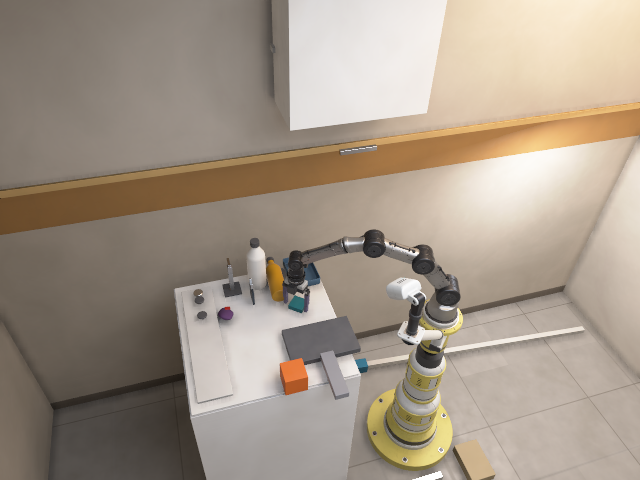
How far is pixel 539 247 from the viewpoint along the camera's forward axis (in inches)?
116.93

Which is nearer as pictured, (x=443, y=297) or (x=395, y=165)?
(x=443, y=297)

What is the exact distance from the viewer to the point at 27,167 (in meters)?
1.787

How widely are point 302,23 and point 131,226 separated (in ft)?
3.463

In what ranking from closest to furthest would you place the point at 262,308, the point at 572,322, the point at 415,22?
the point at 415,22, the point at 262,308, the point at 572,322

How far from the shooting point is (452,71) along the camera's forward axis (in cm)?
204.0

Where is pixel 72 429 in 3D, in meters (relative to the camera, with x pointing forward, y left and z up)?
(2.565, 1.215, -0.930)

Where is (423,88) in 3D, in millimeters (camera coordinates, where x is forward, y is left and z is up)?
(1777, -352, 515)

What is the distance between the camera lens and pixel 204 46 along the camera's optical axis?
1.699 meters

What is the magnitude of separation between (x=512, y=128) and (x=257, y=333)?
1.423 meters

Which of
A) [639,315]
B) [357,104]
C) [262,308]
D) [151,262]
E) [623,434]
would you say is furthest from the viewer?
[639,315]

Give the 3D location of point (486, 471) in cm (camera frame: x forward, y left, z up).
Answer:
(241.7, -77.0, -107.0)

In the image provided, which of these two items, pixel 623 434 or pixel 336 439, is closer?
pixel 336 439

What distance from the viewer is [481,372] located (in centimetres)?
288.0

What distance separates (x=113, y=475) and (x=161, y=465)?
0.703 feet

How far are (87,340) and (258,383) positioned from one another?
1.031 m

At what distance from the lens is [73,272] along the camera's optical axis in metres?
2.125

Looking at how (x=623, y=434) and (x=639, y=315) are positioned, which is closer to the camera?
(x=623, y=434)

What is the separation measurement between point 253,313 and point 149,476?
1020 mm

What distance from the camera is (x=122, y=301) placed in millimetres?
2305

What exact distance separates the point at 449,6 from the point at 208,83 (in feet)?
2.938

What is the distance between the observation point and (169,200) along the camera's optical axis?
203.4 centimetres

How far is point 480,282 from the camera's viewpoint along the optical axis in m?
3.022
